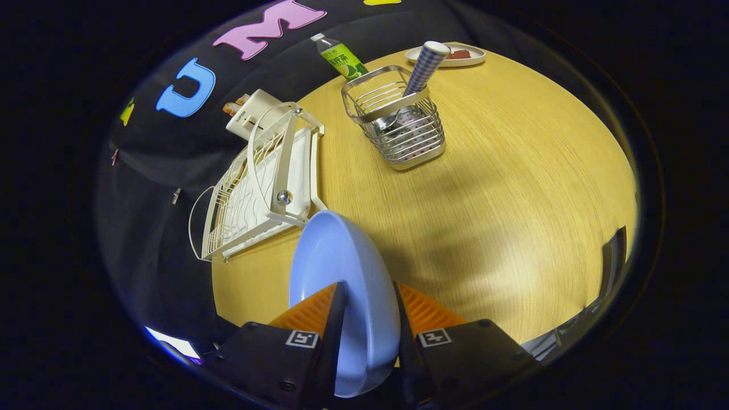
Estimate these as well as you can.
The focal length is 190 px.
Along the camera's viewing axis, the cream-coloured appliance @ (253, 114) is 30.6 centimeters out.
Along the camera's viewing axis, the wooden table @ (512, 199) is 13.1 centimeters out.
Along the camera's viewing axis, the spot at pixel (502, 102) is 15.9 centimeters out.
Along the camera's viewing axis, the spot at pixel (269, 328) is 6.0 centimeters out.
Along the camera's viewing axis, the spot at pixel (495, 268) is 12.1 centimeters out.
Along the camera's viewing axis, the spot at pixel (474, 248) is 13.7 centimeters out.
